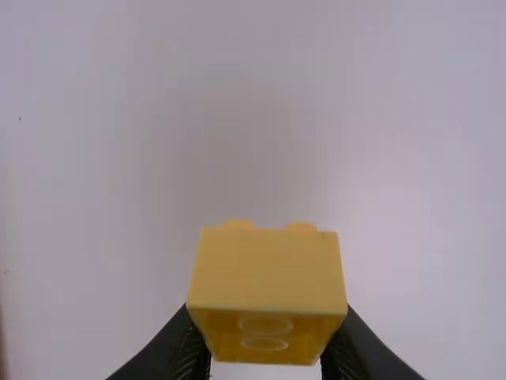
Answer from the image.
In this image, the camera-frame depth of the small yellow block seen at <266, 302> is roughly 6.3 cm.
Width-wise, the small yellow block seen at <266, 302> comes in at 3.3 cm.
